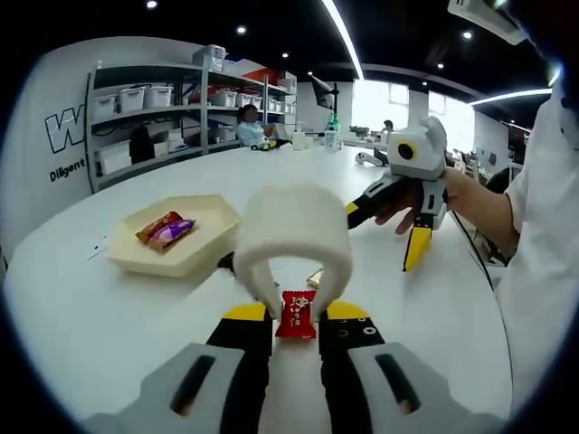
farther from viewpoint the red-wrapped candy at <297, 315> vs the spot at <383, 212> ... The spot at <383, 212>.
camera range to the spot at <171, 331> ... 120mm.
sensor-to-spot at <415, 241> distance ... 161mm.
